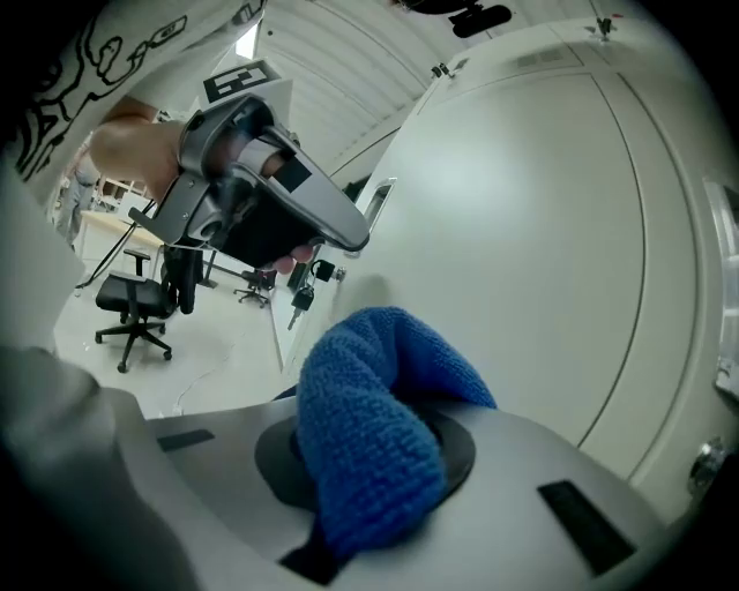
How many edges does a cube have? 12 edges
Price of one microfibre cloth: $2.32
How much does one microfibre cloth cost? $2.32
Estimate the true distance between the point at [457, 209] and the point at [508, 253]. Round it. 2 inches
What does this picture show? It shows a wide-angle view of a bright room with a folded blue cloth in front of the camera, a hand-held grey device, a large pale panelled surface and black office chairs in the background.
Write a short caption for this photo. A fisheye view of a blue cloth at a gripper, with a hand holding another device beside a pale panelled surface.
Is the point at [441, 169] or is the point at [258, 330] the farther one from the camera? The point at [258, 330]
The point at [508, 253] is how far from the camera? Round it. 3 inches
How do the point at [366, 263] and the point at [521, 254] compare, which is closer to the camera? The point at [521, 254]
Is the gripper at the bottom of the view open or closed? It isn't clear, because the blue cloth covers the place where its jaws would be.
